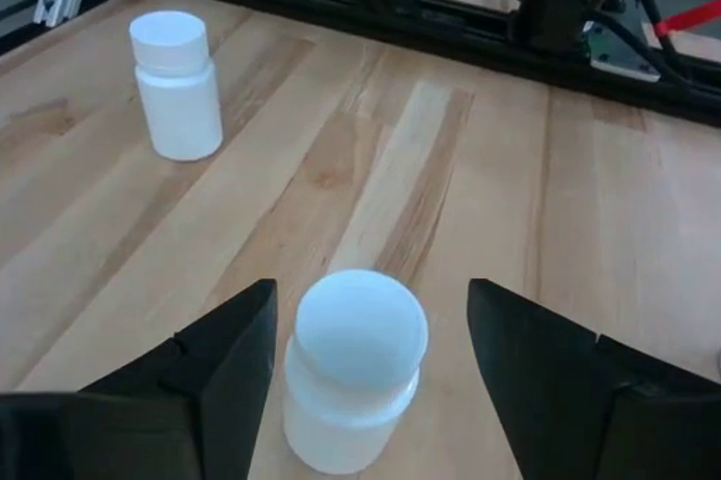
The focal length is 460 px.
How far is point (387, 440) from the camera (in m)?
0.153
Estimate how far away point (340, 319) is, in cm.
12.1
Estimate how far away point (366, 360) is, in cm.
11.5
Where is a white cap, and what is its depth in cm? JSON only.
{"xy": [170, 41], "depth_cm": 21.6}
